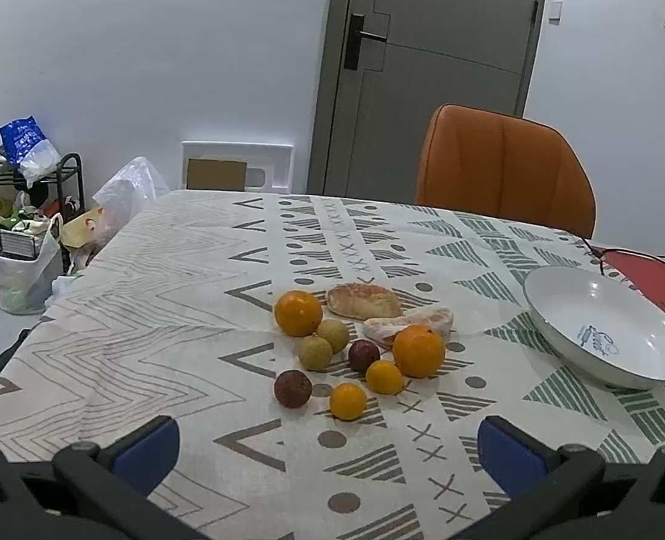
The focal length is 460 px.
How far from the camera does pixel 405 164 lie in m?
1.868

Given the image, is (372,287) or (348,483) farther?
(372,287)

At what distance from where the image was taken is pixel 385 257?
1.662 ft

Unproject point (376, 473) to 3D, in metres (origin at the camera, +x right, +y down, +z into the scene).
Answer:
(0.027, 0.121, 0.250)

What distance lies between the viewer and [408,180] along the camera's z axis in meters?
1.900

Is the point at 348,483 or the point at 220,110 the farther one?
the point at 220,110

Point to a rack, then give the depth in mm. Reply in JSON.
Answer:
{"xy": [75, 178], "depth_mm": 1706}

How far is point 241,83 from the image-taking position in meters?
1.667

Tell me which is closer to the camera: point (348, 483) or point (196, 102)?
point (348, 483)

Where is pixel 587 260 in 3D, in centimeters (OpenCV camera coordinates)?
(38.8, -2.2, 61.4)

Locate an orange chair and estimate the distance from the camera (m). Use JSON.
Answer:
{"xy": [506, 171], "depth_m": 0.966}

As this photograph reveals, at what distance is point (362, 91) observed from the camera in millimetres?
1721

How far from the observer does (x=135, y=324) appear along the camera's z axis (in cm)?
34.7

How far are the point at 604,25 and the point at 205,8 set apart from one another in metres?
1.460

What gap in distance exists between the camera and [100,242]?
1658 millimetres

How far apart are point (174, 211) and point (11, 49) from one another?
5.638ft

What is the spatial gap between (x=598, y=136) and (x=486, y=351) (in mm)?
1311

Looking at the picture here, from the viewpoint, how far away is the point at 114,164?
1.745 m

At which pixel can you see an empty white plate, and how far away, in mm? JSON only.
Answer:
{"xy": [609, 331], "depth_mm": 429}

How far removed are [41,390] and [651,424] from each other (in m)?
0.492
